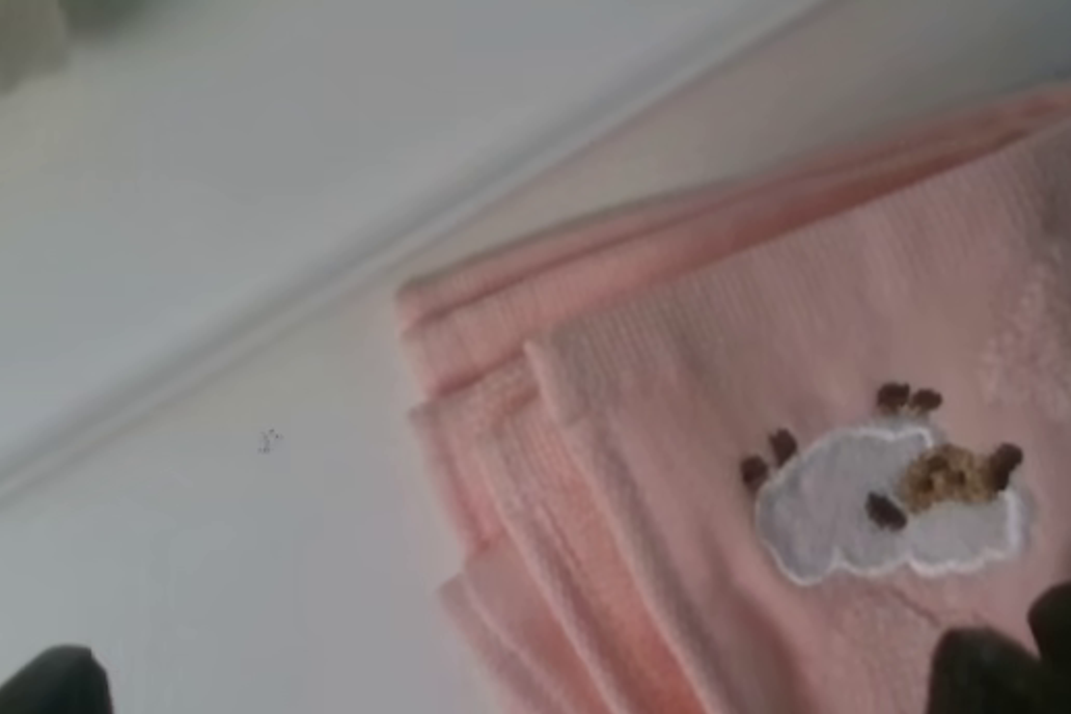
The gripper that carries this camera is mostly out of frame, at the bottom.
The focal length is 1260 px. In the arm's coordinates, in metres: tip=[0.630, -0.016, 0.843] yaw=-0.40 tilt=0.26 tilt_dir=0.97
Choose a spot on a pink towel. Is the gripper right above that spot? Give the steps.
Pink towel: at (702, 644)
Where the gripper would land: (453, 454)
Error right in the image ≈ 0.043 m
Error up in the image ≈ -0.033 m
Image right, in the arm's axes = (cos(yaw), sin(yaw)) = (cos(-0.40), sin(-0.40)) = (0.921, -0.389)
Image up, in the arm's axes = (-sin(yaw), cos(yaw)) = (0.389, 0.921)
Move = error right · image right + error up · image up = 0.043 · (0.921, -0.389) + (-0.033) · (0.389, 0.921) = (0.027, -0.047) m
New position = tip + move = (0.630, -0.016) + (0.027, -0.047) = (0.657, -0.063) m
Distance to move = √(0.027² + (-0.047)²) = 0.054 m
Lined up (within 0.02 m)? 0.054 ≥ 0.02, so no
